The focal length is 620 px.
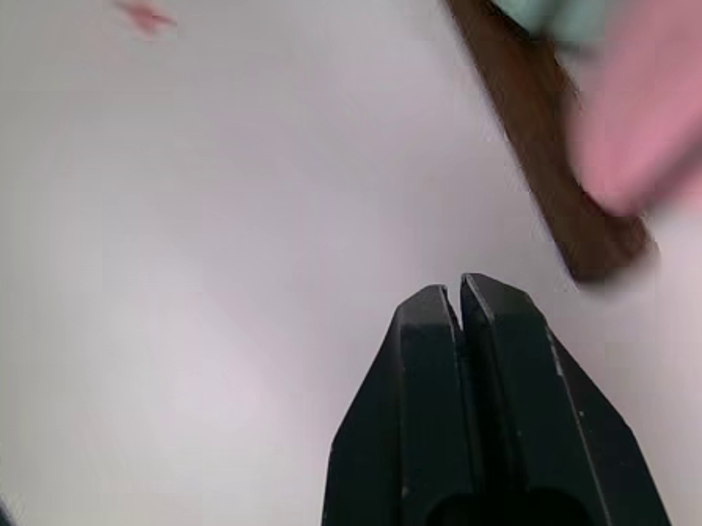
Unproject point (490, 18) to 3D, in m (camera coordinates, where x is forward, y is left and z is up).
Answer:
(0.194, -0.044, 0.078)

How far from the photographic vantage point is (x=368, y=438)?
0.215ft

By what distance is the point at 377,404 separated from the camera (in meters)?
0.07

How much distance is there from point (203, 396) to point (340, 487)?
0.434 ft

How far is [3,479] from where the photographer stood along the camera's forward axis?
0.17m

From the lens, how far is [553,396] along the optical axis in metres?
0.07

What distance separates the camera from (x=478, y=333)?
0.08 metres

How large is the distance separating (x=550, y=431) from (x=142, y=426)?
0.15m

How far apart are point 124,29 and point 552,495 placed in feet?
0.75

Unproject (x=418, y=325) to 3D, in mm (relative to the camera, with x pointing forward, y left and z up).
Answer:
(77, -8, -8)

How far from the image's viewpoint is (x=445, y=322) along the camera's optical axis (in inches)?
3.06

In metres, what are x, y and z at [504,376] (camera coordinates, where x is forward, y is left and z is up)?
(0.067, -0.017, -0.012)

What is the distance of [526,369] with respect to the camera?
0.07 m

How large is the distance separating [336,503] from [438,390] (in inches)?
0.63

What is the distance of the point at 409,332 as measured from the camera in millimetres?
75

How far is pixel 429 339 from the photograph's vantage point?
0.07 m
